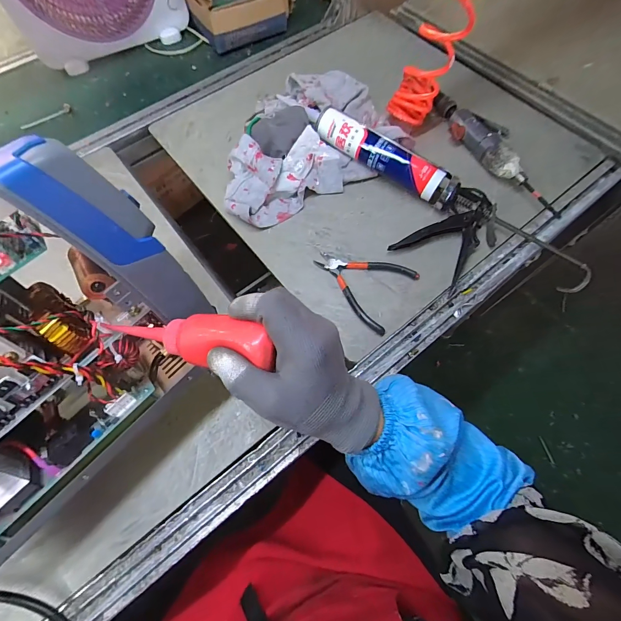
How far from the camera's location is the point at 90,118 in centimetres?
65.9

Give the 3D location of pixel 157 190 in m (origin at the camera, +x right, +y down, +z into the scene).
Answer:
(-0.632, -0.493, 1.365)

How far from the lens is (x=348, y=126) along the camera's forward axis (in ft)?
1.776

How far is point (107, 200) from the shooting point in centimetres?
25.8

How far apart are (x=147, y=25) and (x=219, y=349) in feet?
2.834

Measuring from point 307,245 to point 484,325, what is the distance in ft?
3.206

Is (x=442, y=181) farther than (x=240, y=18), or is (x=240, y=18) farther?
(x=240, y=18)

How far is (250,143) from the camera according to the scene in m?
0.521

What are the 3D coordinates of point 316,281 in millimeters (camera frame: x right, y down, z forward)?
(9, -43, 497)

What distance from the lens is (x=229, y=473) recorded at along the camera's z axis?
406 mm

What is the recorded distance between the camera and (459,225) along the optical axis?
51.5cm

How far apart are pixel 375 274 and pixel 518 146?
429 mm

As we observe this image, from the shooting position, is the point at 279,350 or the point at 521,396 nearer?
the point at 279,350

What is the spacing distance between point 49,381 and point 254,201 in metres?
0.376

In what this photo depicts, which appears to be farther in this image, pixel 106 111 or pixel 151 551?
pixel 106 111

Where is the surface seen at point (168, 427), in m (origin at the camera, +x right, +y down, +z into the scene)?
(-0.182, 0.150, 0.425)

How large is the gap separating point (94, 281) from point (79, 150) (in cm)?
50.1

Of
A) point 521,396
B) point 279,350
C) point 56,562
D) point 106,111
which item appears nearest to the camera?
point 279,350

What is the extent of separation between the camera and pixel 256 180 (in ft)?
1.756

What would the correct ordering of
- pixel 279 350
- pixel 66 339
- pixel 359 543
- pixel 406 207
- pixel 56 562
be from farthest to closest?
pixel 406 207 → pixel 359 543 → pixel 56 562 → pixel 66 339 → pixel 279 350

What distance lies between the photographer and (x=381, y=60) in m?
0.747

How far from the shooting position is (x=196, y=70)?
722mm

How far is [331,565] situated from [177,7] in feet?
3.638
